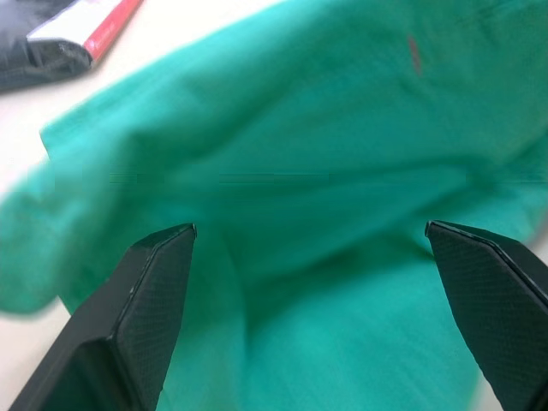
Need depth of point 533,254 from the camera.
7 cm
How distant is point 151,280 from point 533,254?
8 cm
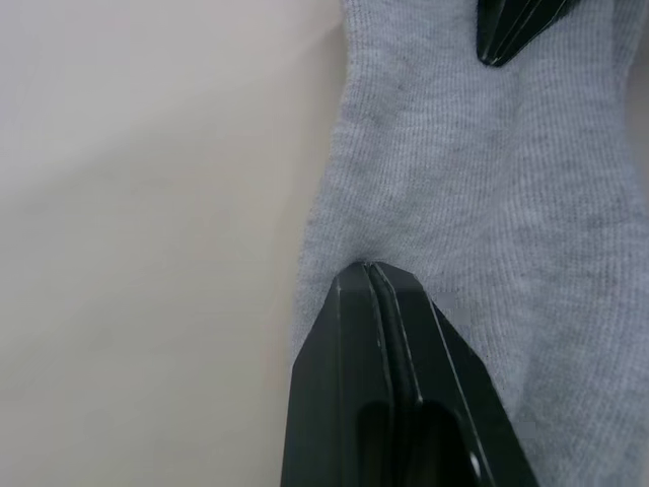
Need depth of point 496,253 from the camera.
9 cm
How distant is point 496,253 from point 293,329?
5 cm
